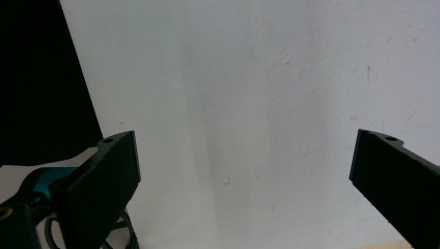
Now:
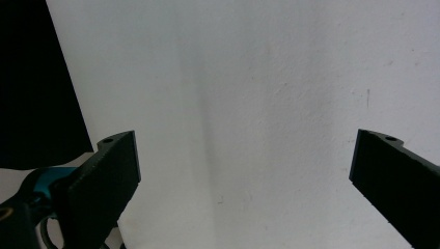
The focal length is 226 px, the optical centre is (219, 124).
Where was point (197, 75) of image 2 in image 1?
[202, 55]
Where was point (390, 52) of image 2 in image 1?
[388, 29]
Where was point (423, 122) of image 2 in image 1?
[424, 98]
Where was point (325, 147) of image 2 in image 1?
[328, 125]
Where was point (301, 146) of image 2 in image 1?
[305, 125]
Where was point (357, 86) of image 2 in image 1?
[357, 63]
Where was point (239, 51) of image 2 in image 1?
[241, 31]
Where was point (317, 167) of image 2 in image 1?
[320, 145]
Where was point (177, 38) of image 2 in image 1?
[182, 20]
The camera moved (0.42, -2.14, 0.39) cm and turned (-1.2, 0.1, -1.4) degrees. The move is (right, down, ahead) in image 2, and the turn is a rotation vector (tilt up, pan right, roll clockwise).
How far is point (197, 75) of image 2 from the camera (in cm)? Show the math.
Same point in image 1: (202, 55)
Lens distortion: small
Without the rotation = (202, 55) rotated by (1.2, -0.1, 1.4) degrees = (203, 49)
Disparity in y = 49 − 75 = -26 px
Pixels from centre = 49 − 124 = -75 px
Depth = (focal length × move down − pixels from centre × move ahead) ÷ disparity = (226 × (-2.14) − (-75) × 0.39) ÷ (-26) = (-483.64 − (-29.25)) ÷ (-26) = -454.39 ÷ (-26) = 17.5 cm
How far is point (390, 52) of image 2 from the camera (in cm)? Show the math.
Same point in image 1: (388, 29)
Lens distortion: small
Without the rotation = (388, 29) rotated by (1.2, -0.1, 1.4) degrees = (391, 28)
Disparity in y = 28 − 52 = -24 px
Pixels from centre = 28 − 124 = -96 px
Depth = (focal length × move down − pixels from centre × move ahead) ÷ disparity = (226 × (-2.14) − (-96) × 0.39) ÷ (-24) = (-483.64 − (-37.44)) ÷ (-24) = -446.2 ÷ (-24) = 18.6 cm
